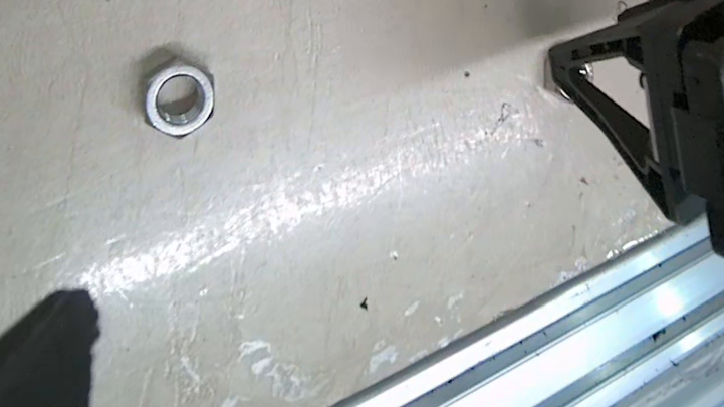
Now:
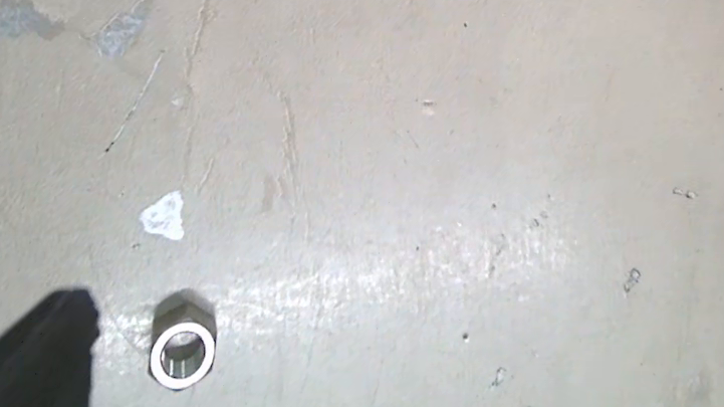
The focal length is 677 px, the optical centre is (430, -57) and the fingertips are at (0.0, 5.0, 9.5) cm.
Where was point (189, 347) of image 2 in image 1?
[185, 96]
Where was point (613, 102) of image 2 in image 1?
out of view
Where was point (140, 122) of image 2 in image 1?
out of view
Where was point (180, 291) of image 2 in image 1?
[166, 45]
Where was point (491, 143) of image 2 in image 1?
out of view
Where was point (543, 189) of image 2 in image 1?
out of view
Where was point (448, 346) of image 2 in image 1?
[451, 85]
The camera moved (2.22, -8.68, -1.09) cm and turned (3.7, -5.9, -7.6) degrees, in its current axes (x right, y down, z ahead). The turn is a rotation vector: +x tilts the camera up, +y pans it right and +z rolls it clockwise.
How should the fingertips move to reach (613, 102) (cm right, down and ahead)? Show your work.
Same point in image 1: out of view, so can't triangulate
Depth by eye ≈ 33.1 cm
Right of the camera ≈ 9.0 cm
Down from the camera ≈ 7.3 cm
Offset = (right, down, depth) - fingertips = (9.0, 7.3, 33.1) - (0.0, 5.0, 9.5) = (9.0, 2.3, 23.6) cm
Between the fingers? no
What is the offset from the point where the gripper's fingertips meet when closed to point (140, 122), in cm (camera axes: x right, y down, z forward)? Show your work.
Same point in image 1: out of view, so can't triangulate
Depth by eye ≈ 25.9 cm
Right of the camera ≈ -11.1 cm
Down from the camera ≈ 6.4 cm
Offset = (right, down, depth) - fingertips = (-11.1, 6.4, 25.9) - (0.0, 5.0, 9.5) = (-11.1, 1.4, 16.4) cm
Between the fingers? no
